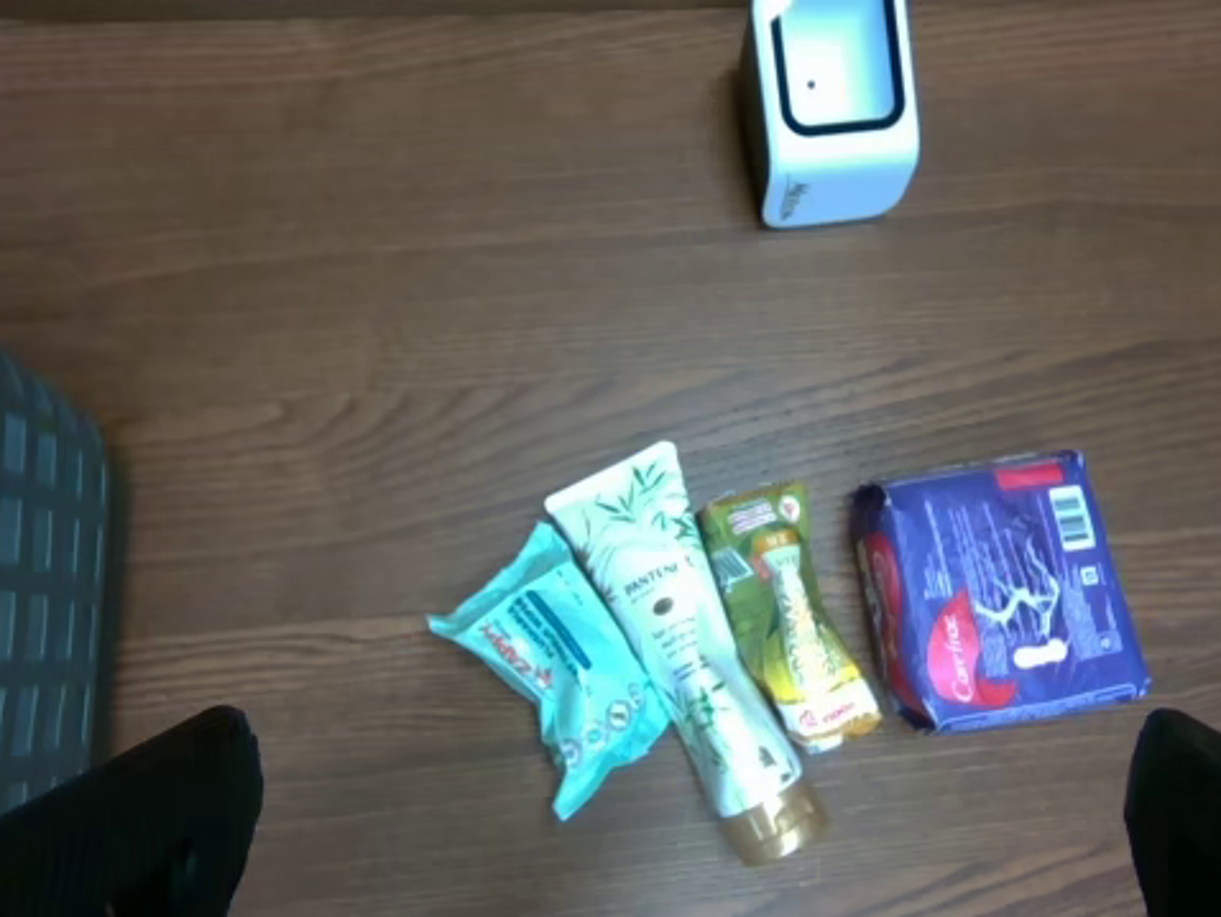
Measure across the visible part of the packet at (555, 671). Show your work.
Real size ≈ 11.2 cm
Endpoints: (494, 580), (618, 764)
Apparent size = √((618 - 494)² + (764 - 580)²) = 222 px
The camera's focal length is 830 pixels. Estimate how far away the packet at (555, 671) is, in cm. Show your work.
Distance from the camera = focal length · real size / apparent size = 830 · 11.2 / 222 = 41.9 cm
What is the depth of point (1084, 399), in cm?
50.7
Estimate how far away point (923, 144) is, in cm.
54.0
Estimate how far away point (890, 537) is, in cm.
42.1
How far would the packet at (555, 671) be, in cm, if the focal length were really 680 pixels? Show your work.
Distance from the camera = focal length · real size / apparent size = 680 · 11.2 / 222 = 34.3 cm
